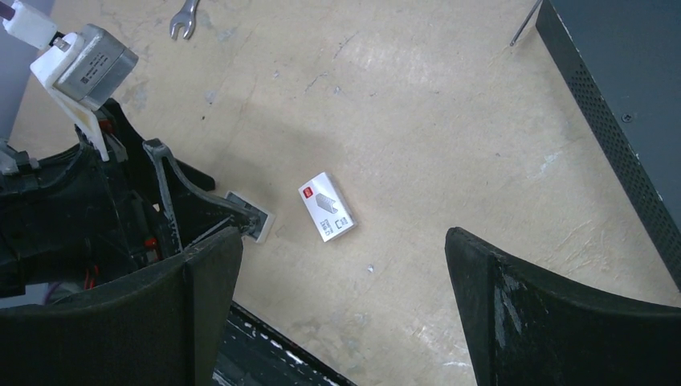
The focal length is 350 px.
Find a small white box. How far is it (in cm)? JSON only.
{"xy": [322, 197], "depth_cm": 30.5}
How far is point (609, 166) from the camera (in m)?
0.244
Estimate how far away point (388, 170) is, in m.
0.302
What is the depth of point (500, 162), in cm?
27.0
